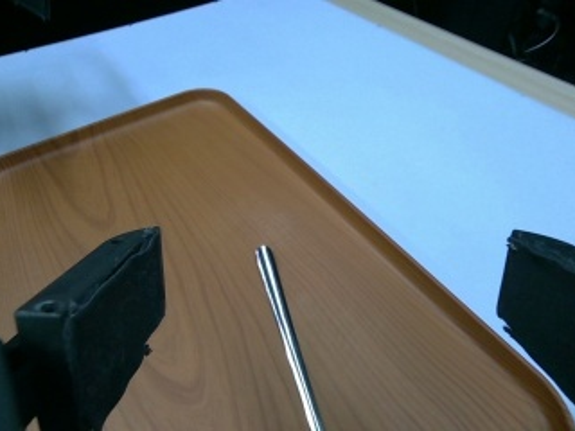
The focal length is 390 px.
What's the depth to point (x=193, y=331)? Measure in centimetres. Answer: About 22.0 centimeters
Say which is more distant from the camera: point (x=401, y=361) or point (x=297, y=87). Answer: Point (x=297, y=87)
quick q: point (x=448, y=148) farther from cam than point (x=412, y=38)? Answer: No
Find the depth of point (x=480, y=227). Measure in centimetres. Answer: About 27.0 centimeters
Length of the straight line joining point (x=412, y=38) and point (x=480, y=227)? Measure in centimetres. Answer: About 31.8 centimeters
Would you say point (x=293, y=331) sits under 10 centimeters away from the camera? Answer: No
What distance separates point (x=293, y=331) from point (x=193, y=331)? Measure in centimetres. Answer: About 5.7 centimeters
